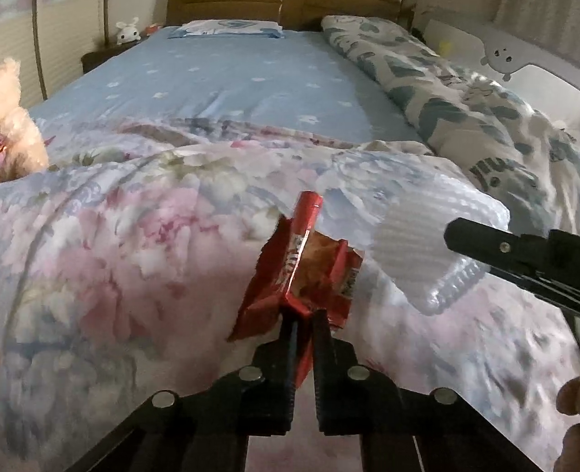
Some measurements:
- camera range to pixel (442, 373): 13 centimetres
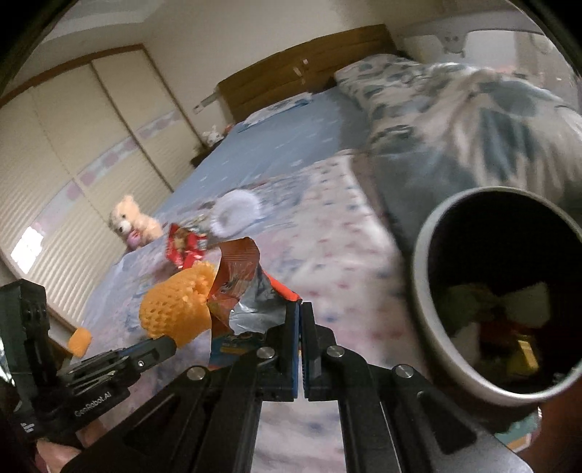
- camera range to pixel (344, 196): 28 centimetres
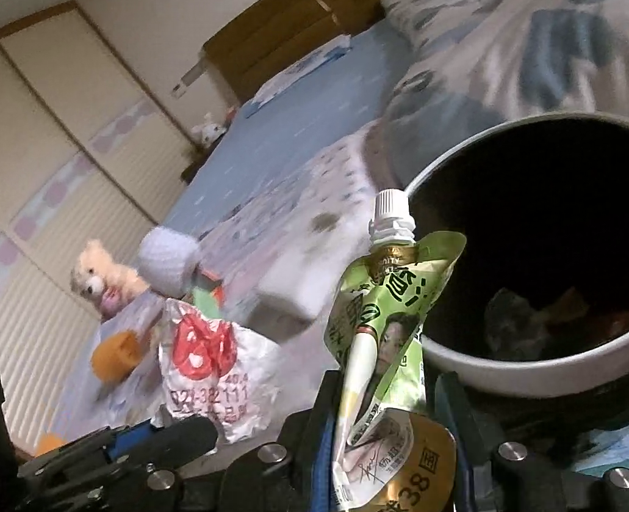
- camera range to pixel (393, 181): 40 centimetres
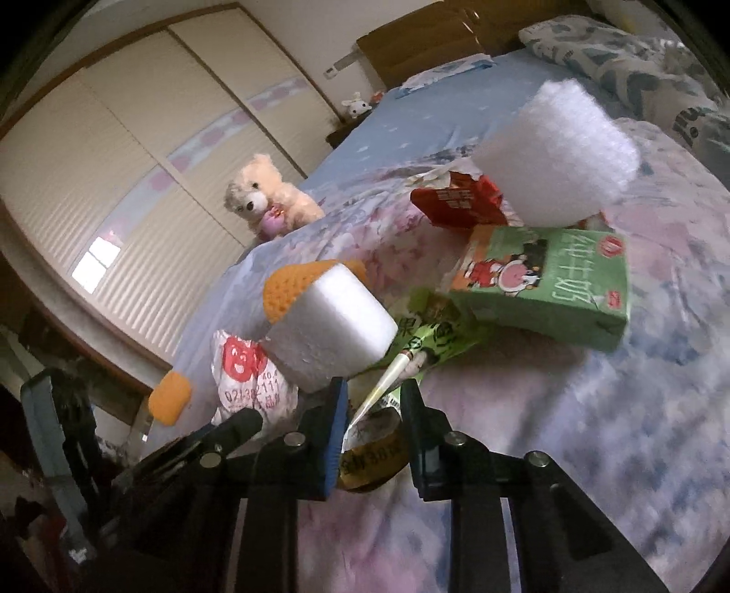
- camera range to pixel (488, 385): 13 centimetres
